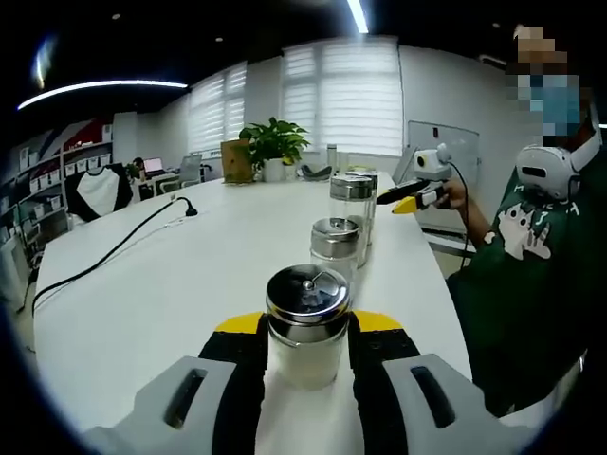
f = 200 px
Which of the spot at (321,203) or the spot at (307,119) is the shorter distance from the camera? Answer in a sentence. It's the spot at (321,203).
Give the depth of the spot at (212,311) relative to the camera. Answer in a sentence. It's roughly 0.183 m from the lens.
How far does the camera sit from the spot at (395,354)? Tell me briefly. 0.062 m from the camera.
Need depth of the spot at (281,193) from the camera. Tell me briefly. Approximately 0.753 m.
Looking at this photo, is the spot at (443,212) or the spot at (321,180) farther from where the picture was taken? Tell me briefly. the spot at (443,212)
